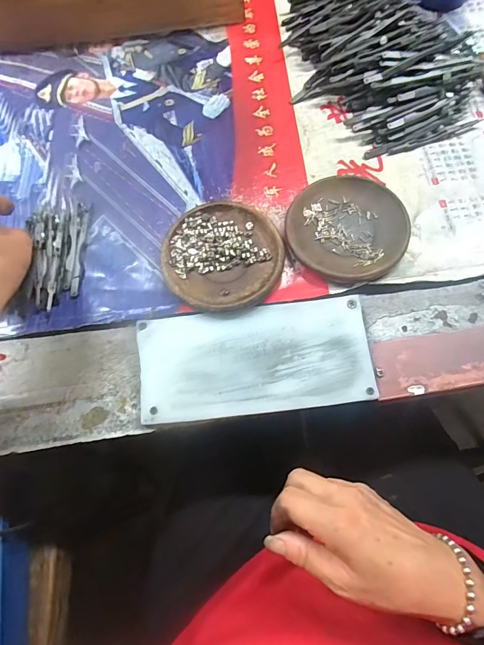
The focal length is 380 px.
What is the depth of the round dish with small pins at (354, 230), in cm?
36.4
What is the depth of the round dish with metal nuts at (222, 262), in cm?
35.7
